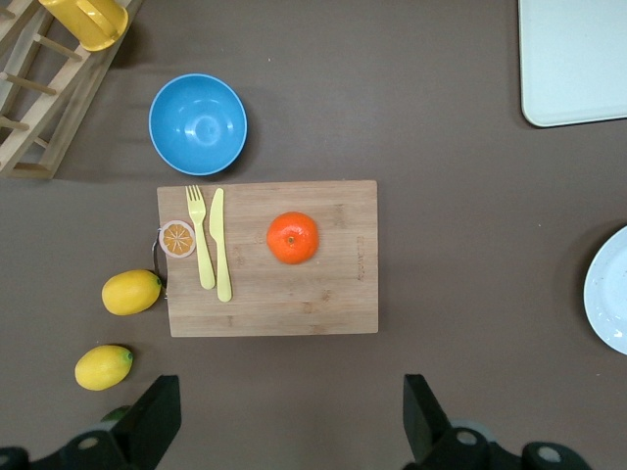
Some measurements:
Query: The distance from the gripper fingertips to the orange near <292, 240> is what, in metres? Answer in JSON.
Result: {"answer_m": 0.362}
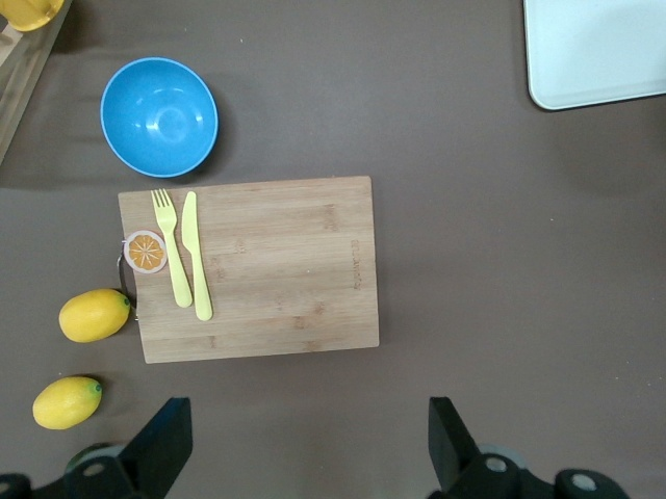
Query: The distance from the gripper fingertips to the orange near <144, 250> is what, in metres? Answer in JSON.
Result: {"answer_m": 0.441}
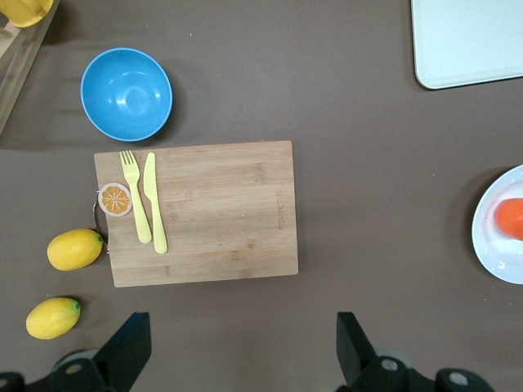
Query: The distance from the gripper fingertips to the orange near <115, 203> is what, in metres? Answer in JSON.
Result: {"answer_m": 0.440}
